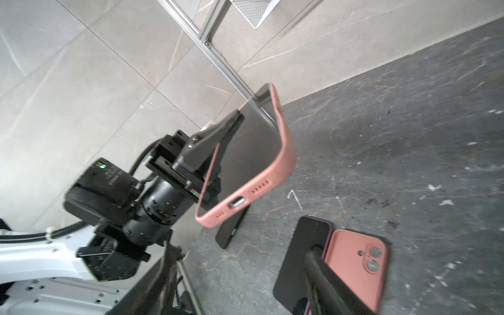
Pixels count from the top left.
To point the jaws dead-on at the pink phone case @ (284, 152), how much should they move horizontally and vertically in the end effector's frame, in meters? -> 0.022 m to the right and 0.053 m up
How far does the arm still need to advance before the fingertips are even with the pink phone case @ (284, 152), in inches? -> 0.5 in
